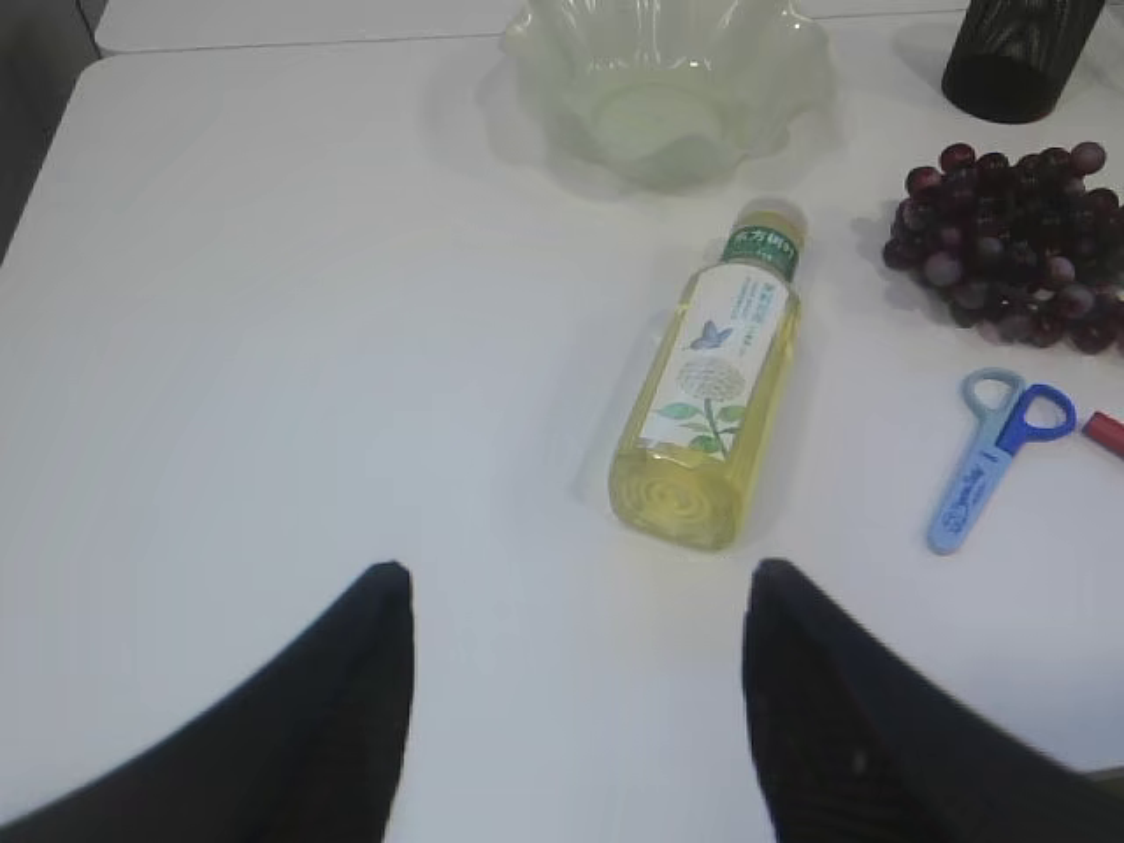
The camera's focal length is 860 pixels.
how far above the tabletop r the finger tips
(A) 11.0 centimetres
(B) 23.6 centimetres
B
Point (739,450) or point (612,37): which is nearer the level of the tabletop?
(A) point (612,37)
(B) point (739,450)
A
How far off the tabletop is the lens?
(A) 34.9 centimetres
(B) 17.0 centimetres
A
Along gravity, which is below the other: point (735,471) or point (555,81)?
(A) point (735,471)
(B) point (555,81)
B
